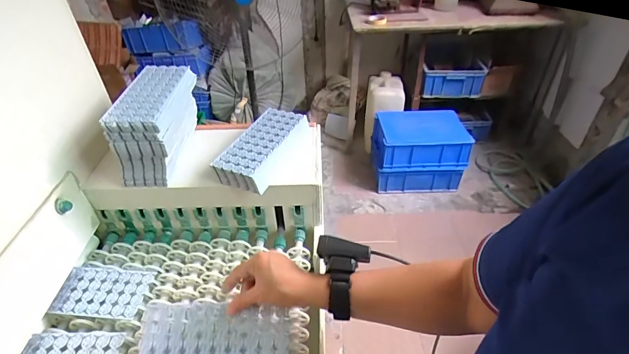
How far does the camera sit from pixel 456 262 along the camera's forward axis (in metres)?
0.439

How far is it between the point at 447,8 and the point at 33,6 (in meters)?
1.121

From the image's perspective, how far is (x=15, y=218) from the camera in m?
0.549

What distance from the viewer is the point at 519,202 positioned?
204.9 centimetres

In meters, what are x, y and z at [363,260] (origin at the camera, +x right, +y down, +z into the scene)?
(0.065, 0.111, 0.489)

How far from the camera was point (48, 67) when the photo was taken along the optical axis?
0.591 metres

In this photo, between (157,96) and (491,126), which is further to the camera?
(491,126)

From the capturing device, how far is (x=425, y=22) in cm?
125.1

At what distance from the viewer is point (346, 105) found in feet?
7.497

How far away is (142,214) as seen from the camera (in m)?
0.669

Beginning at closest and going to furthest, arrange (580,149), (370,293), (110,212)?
1. (370,293)
2. (110,212)
3. (580,149)

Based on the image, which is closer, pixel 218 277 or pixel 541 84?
pixel 218 277

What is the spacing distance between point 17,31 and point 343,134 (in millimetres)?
2000

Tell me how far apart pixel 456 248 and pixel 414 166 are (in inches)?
20.85

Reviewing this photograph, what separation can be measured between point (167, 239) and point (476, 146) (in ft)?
5.363

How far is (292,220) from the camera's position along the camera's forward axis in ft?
2.242

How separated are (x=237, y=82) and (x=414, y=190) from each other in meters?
1.264

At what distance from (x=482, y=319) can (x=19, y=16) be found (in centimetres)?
76.3

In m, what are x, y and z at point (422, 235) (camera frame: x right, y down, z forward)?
(0.586, 0.317, 1.995)

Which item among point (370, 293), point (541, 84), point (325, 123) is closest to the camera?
point (370, 293)

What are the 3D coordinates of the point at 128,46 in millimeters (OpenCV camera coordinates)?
(-1238, -868, 2443)

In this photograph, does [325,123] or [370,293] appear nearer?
[370,293]

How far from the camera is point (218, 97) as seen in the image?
248.8cm
